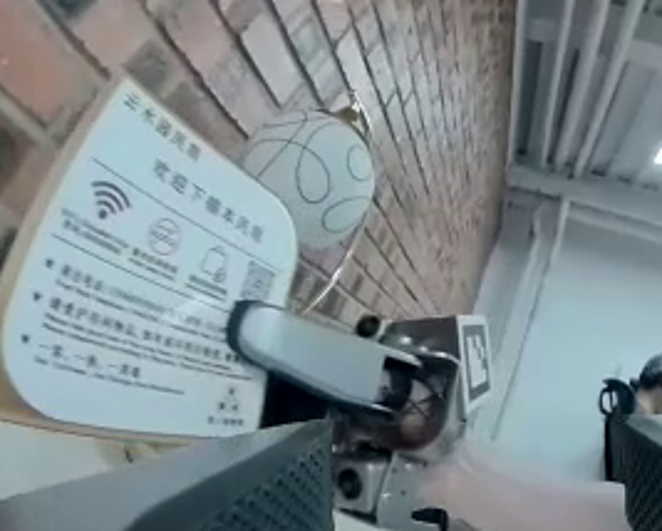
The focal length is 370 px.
Of pixel (626, 361) and pixel (598, 112), which one is farther from the camera? Answer in a sentence.
It would be pixel (626, 361).

is there a card stand here
yes

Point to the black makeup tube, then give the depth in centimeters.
This image doesn't seem to have a black makeup tube in it.

Pixel (271, 266) and pixel (383, 189): which of them is farther from the lens? Answer in a sentence.
Pixel (383, 189) is the farther one.

